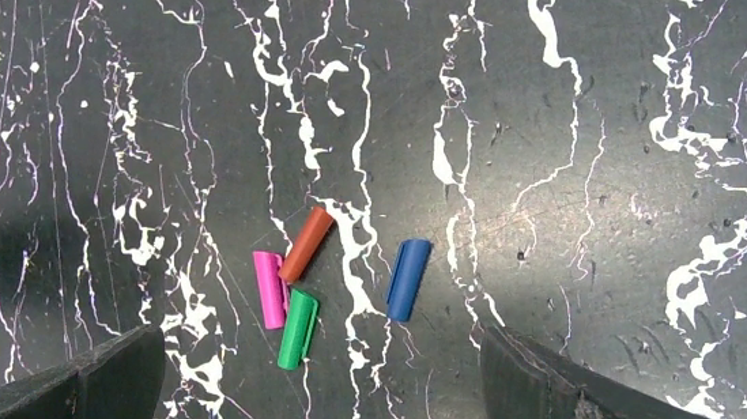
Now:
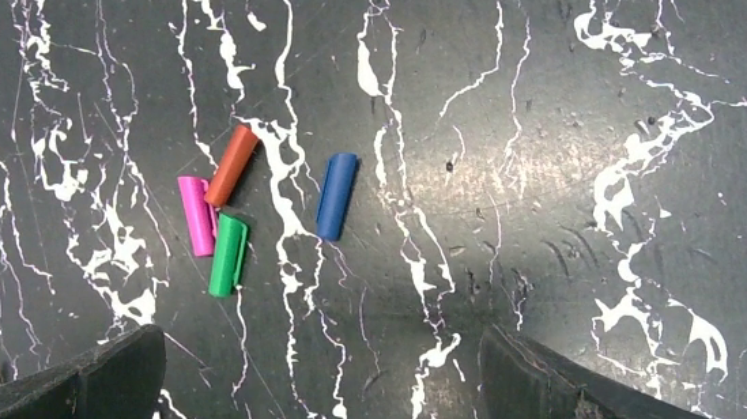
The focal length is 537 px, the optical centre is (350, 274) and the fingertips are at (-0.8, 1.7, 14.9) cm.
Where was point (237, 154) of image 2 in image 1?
[312, 234]
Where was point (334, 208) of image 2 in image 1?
[404, 291]
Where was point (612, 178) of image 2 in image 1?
[686, 277]
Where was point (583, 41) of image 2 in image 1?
[658, 143]
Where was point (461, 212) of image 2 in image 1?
[532, 302]
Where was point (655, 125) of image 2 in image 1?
[730, 228]
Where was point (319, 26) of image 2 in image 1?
[396, 115]
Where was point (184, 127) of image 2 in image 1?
[260, 202]
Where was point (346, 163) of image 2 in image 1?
[418, 249]
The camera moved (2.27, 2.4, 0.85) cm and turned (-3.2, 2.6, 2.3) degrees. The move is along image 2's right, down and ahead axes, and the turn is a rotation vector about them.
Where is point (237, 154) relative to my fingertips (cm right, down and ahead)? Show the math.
Same point in image 1: (312, 234)
Lens distortion: small
With the camera's turn undone = (312, 234) rotated by (3.2, -2.6, -2.3) degrees = (285, 206)
Parallax in y = 206 - 154 = 52 px
Pixels from centre = 206 - 274 = -68 px
Depth = (focal length * move down - pixels from centre * move ahead) / parallax = (537 * 2.4 - (-68) * 0.85) / 52 = (1288.8 - (-57.8)) / 52 = 1346.6 / 52 = 25.9 cm
Right of the camera = (x - centre x) * depth / focal length = (237 - 350) * 25.9 / 537 = -5.5 cm
Down from the camera = (y - centre y) * depth / focal length = (154 - 274) * 25.9 / 537 = -5.8 cm
Offset = (right, down, depth) - fingertips = (-5.5, -5.8, 25.9) - (-0.8, 1.7, 14.9) = (-4.7, -7.5, 11.0) cm
Between the fingers? no
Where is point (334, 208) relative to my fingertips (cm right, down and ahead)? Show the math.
Same point in image 1: (404, 291)
Lens distortion: small
With the camera's turn undone = (404, 291) rotated by (3.2, -2.6, -2.3) degrees = (380, 259)
Parallax in y = 259 - 208 = 51 px
Pixels from centre = 259 - 274 = -15 px
Depth = (focal length * move down - pixels from centre * move ahead) / parallax = (537 * 2.4 - (-15) * 0.85) / 51 = (1288.8 - (-12.75)) / 51 = 1301.55 / 51 = 25.5 cm
Right of the camera = (x - centre x) * depth / focal length = (334 - 350) * 25.5 / 537 = -0.8 cm
Down from the camera = (y - centre y) * depth / focal length = (208 - 274) * 25.5 / 537 = -3.1 cm
Offset = (right, down, depth) - fingertips = (-0.8, -3.1, 25.5) - (-0.8, 1.7, 14.9) = (0.0, -4.8, 10.6) cm
Between the fingers? no
